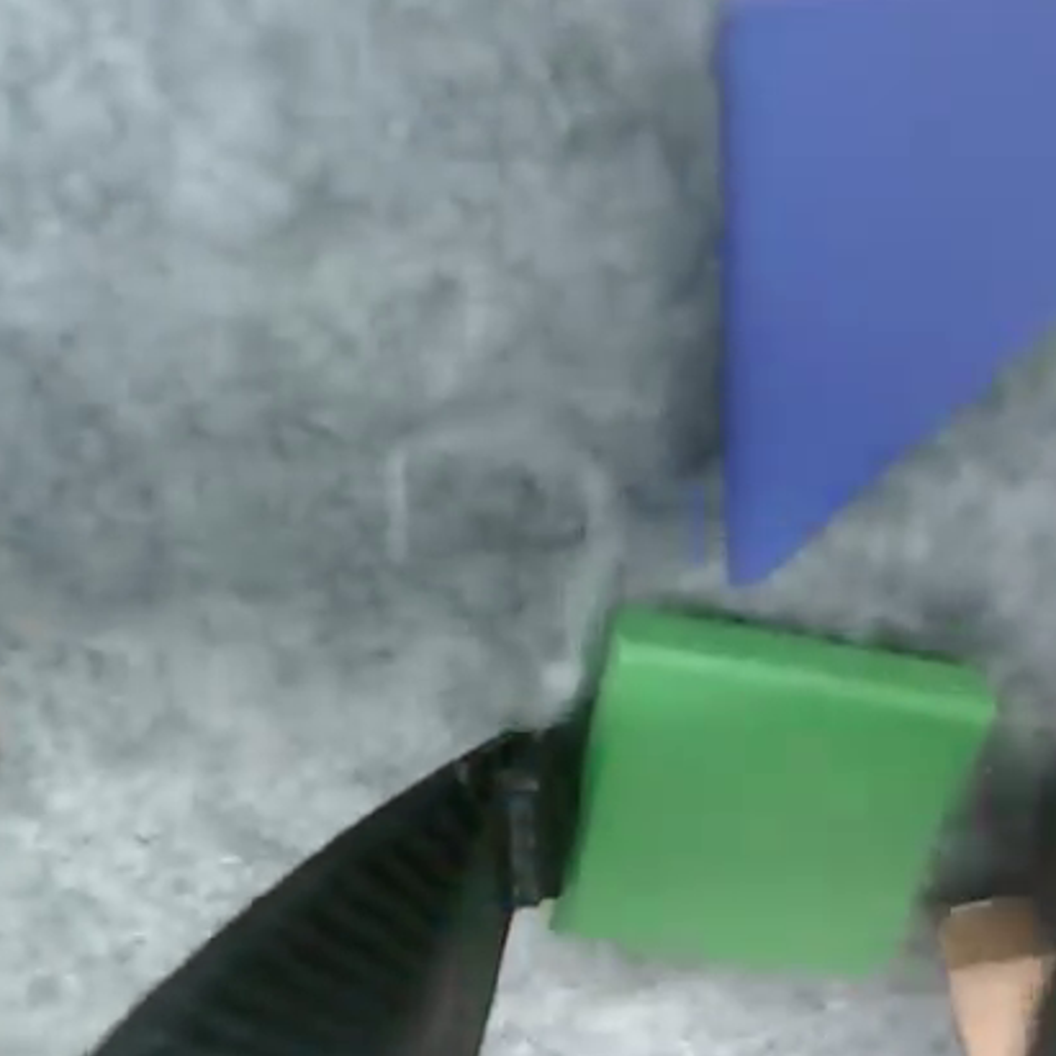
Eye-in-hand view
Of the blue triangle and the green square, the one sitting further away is the green square.
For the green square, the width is 3 centimeters.
